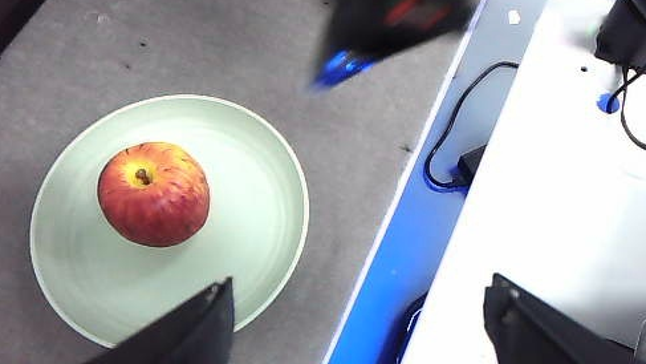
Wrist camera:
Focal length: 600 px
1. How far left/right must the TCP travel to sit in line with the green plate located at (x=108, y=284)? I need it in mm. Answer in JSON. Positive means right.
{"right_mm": -184}
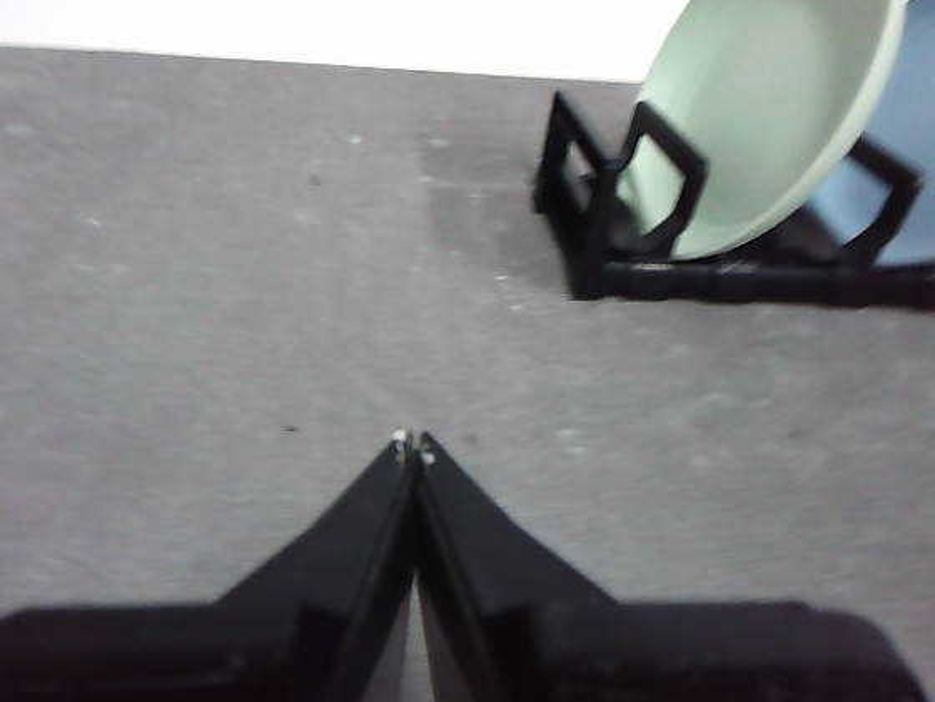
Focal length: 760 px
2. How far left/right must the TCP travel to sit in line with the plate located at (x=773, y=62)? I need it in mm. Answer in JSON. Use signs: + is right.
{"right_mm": 204}
